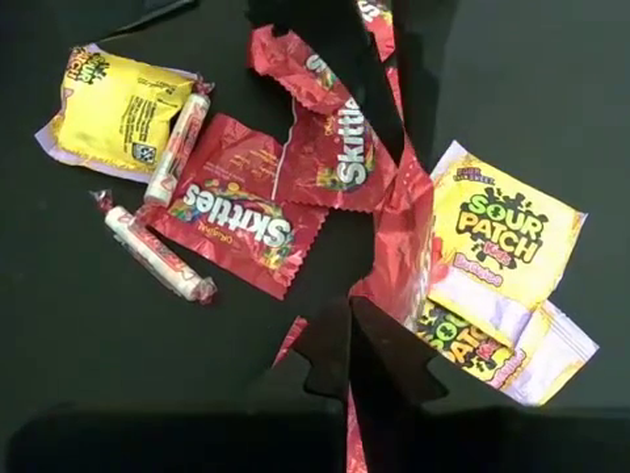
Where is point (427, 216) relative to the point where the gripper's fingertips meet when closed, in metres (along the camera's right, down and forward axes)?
(0.026, -0.026, 0.031)

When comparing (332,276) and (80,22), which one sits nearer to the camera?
(332,276)

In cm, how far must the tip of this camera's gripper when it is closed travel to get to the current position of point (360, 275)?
10.1

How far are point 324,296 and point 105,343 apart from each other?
0.11m

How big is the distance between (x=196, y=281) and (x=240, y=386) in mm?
54

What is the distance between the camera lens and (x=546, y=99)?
0.22m

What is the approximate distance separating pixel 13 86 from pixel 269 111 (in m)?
0.15

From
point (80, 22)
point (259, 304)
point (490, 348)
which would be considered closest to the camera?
point (490, 348)

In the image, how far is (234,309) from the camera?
8.22 inches

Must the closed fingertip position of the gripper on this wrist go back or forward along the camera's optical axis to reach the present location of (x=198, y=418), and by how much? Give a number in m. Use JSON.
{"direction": "back", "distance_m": 0.074}

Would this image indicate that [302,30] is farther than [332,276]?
No

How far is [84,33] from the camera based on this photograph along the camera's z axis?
0.25 m

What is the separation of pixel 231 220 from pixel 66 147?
102 millimetres

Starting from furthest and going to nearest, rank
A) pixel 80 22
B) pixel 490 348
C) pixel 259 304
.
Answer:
pixel 80 22
pixel 259 304
pixel 490 348

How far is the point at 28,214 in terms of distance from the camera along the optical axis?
0.23 metres

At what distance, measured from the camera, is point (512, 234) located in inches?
7.72

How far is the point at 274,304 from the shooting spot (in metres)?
0.21

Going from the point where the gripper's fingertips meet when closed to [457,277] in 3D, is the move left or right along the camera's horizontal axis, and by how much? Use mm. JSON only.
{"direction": "right", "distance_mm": 53}

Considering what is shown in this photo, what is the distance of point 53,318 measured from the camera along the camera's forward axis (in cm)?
21.5

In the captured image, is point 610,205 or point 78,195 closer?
point 610,205

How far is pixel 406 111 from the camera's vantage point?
0.459 ft

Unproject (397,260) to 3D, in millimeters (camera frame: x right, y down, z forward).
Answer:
(26, 8, 135)

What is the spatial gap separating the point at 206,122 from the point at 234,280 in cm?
8.8

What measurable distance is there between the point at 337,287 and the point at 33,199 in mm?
172

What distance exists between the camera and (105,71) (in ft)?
0.75

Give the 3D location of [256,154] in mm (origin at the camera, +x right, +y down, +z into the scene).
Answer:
(-30, -42, 221)

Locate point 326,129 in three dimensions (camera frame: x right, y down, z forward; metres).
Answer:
(0.006, -0.054, 0.215)
